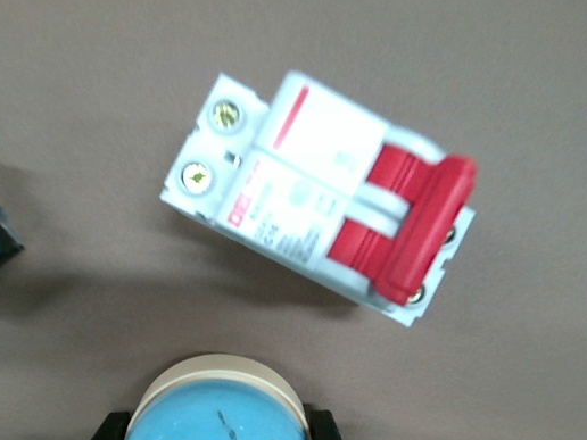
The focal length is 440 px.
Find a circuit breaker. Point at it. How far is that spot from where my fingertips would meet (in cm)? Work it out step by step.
Where the fingertips would meet: at (219, 430), depth ≈ 16.4 cm
Circuit breaker: at (338, 193), depth ≈ 9.0 cm
Forward = object depth - fingertip depth = 9.0 - 16.4 = -7.4 cm
Right of the fingertips ≈ 2.9 cm
Down from the fingertips ≈ -7.5 cm
Total distance = √(forward² + right² + down²) = √((-7.4)² + 2.9² + (-7.5)²) = 10.9 cm
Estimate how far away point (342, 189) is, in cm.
9.0
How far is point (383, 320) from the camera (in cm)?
15.8
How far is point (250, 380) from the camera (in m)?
0.136
